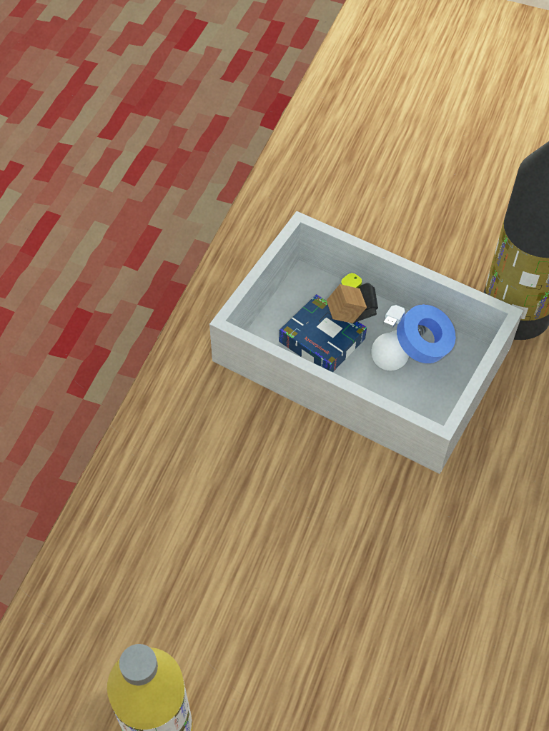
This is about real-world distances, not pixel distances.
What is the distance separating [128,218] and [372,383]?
4.960 feet

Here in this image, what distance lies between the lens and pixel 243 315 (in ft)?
4.021

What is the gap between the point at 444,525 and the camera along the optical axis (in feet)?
3.675

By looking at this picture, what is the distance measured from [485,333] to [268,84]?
1820 mm

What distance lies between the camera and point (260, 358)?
1172 millimetres

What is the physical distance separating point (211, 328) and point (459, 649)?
17.32 inches

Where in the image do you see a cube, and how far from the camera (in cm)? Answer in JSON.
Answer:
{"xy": [346, 303], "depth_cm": 118.5}

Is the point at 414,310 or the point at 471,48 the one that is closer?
the point at 414,310

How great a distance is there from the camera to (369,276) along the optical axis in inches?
50.05

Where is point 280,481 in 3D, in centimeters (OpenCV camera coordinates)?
(0.7, 12.9, 114.8)

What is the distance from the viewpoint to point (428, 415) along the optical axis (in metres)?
1.194

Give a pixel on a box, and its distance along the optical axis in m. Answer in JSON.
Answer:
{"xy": [321, 335], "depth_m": 1.225}

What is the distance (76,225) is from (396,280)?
1499 millimetres

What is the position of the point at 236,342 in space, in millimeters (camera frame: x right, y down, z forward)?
(-43, -26, 1174)

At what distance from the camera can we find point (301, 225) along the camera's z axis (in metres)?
1.266

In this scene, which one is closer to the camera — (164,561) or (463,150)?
(164,561)

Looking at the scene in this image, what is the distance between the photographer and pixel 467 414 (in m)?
1.134

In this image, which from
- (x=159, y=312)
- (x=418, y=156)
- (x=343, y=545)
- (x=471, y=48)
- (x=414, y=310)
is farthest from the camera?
(x=159, y=312)

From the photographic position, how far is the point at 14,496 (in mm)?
2162
